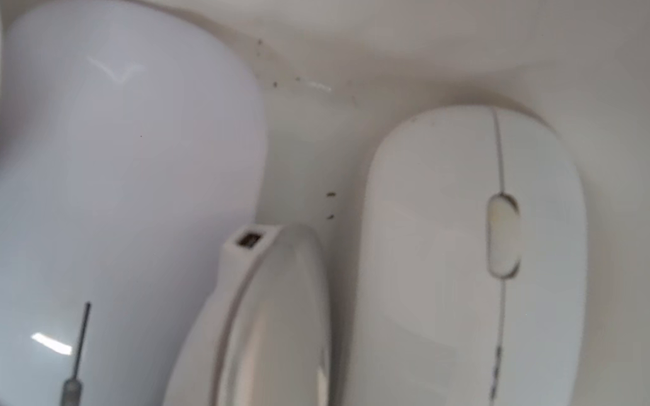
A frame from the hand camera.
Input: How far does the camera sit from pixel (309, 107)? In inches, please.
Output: 4 in
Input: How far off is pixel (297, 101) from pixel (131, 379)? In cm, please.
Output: 6 cm
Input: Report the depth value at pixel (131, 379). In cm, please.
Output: 7 cm
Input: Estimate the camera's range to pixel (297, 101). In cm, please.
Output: 10 cm
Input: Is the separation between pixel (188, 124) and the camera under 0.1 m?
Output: Yes
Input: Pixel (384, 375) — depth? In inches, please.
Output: 4 in
